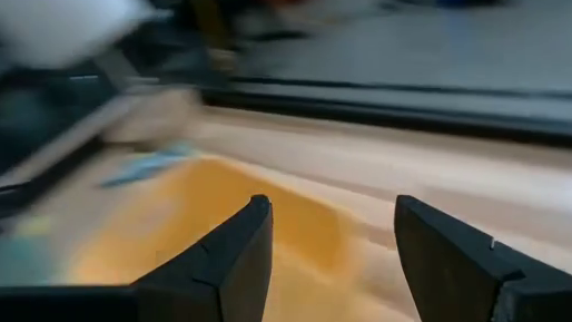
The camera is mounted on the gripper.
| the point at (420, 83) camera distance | 1.97 metres |
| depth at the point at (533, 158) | 0.29 metres |
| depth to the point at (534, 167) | 0.29 metres |
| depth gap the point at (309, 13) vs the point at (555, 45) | 1.73 metres |
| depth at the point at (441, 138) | 0.35 metres |
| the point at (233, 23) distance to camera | 3.25 metres |
